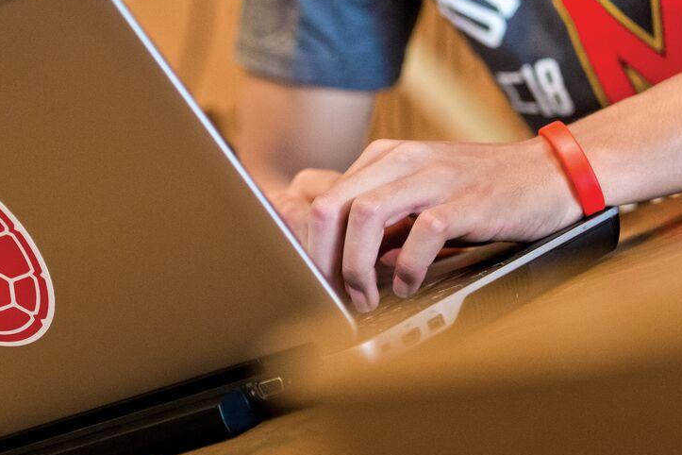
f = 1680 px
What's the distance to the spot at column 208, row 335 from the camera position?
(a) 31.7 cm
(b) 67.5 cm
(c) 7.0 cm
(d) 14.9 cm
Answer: (b)
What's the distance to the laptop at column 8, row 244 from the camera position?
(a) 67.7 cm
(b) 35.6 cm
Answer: (a)
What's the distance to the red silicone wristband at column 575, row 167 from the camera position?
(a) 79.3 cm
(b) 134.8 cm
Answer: (a)
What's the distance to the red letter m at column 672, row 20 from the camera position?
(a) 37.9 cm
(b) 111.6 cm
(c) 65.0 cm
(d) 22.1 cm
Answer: (b)
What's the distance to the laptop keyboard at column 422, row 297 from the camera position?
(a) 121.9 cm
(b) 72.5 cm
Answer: (b)
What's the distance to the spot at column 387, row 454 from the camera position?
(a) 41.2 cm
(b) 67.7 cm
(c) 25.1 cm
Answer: (a)
